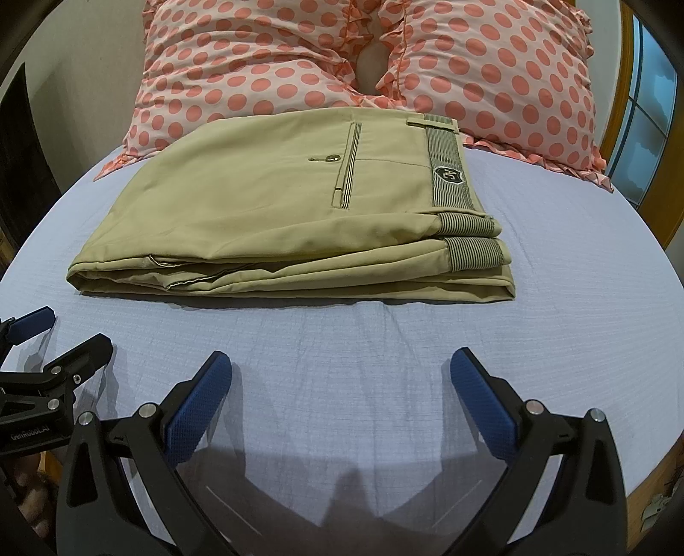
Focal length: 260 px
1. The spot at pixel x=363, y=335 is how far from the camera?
124 millimeters.
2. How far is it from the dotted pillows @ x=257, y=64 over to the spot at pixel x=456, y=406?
471 millimeters.
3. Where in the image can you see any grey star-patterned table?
Not in the image.
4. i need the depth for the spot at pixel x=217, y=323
127 millimeters.
